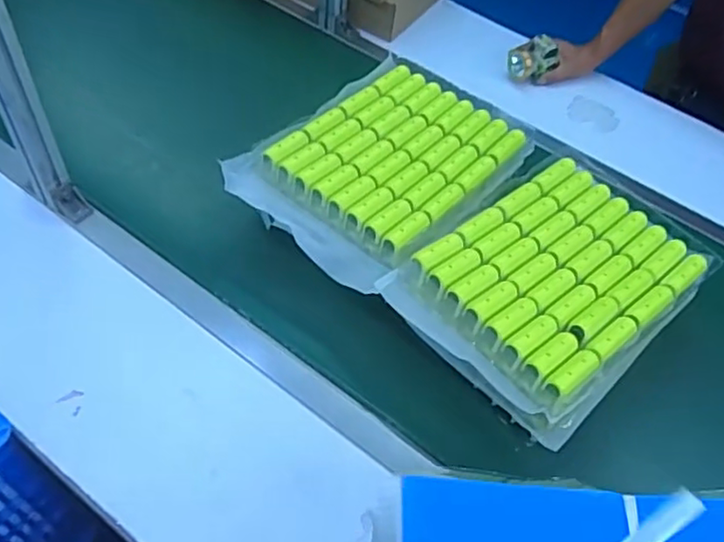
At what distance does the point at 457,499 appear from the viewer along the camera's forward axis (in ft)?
1.591

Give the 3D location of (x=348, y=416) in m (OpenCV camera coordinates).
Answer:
(-0.017, 0.187, 0.798)

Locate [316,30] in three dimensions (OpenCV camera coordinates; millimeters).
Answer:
(-95, -493, 1341)

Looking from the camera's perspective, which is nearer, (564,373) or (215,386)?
(564,373)

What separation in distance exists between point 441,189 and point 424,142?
0.099m

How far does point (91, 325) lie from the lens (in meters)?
0.835

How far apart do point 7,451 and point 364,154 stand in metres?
0.615

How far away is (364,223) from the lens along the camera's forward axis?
0.852m

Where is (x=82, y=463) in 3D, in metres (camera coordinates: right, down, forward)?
(-0.324, 0.223, 0.713)

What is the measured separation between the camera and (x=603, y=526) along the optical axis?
0.481 m

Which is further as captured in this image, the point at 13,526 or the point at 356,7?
the point at 356,7

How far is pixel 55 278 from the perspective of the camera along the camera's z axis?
882 millimetres

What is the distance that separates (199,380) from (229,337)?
0.071 meters

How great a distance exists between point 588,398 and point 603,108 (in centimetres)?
71.0

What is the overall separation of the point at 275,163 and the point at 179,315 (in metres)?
0.253

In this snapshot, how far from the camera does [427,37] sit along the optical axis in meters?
1.411

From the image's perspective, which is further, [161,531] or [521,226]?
[521,226]

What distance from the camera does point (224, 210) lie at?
1.022 m

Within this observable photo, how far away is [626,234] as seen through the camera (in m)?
0.878

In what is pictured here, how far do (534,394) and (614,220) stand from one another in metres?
0.300

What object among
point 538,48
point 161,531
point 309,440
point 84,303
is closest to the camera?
point 161,531

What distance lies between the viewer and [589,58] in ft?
4.242

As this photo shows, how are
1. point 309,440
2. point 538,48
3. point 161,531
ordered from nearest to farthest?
point 161,531 < point 309,440 < point 538,48
